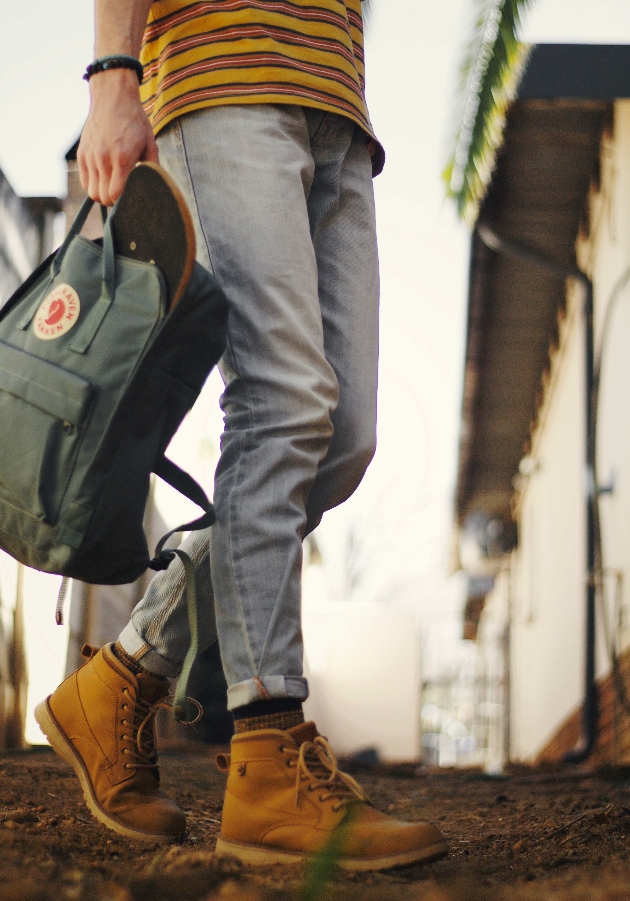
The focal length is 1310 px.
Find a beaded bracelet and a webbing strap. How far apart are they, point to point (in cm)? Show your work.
Beaded bracelet: at (114, 64), depth ≈ 171.0 cm
Webbing strap: at (169, 555), depth ≈ 176.9 cm
Gap across the image ≈ 65.0 cm
Depth gap = 176.9 - 171.0 = 5.9 cm
Straight-line distance = √(gap across the image² + depth gap²) = √(65.0² + 5.9²) = 65.3 cm
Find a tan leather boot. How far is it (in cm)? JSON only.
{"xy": [308, 807], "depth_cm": 157.7}
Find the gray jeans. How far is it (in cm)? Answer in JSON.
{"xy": [273, 378], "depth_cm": 169.3}
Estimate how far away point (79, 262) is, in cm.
168.3
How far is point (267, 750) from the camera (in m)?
1.60
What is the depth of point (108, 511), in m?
1.59
